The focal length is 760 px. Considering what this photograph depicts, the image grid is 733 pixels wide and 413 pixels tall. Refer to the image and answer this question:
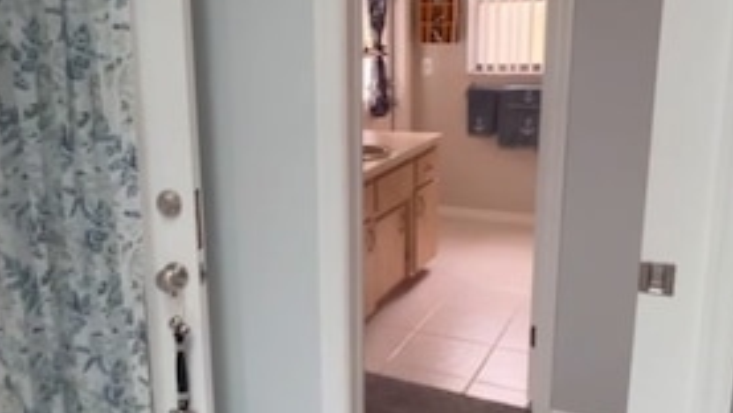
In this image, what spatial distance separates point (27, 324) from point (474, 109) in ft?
12.7

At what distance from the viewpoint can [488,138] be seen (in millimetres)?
5388

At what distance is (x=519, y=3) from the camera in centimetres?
516

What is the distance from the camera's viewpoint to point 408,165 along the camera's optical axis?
12.6 ft

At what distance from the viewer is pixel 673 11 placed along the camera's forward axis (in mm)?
1383

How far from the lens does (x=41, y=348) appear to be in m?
1.91

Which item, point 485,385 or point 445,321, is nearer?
point 485,385

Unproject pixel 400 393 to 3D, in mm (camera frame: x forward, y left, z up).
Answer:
(3043, -117, -731)

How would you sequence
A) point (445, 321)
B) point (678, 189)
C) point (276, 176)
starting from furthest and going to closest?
point (445, 321), point (276, 176), point (678, 189)

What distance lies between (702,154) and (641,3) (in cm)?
112

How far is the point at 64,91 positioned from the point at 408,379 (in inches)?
77.1

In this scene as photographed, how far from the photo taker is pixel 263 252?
6.13 feet

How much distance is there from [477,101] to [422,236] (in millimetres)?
1419

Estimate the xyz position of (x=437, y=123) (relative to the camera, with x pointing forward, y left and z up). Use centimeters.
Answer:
(551, -47, 59)

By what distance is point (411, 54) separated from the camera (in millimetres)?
5423

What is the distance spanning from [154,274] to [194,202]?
21 centimetres

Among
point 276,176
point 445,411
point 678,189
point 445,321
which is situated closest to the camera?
point 678,189

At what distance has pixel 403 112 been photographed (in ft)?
17.8

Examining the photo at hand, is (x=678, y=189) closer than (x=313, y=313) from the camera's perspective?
Yes

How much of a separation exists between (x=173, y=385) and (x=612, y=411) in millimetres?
1585

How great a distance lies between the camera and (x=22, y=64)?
1.71 meters

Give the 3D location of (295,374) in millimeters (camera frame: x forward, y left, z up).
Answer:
(1927, 190, -426)

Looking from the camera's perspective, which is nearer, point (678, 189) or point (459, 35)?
point (678, 189)
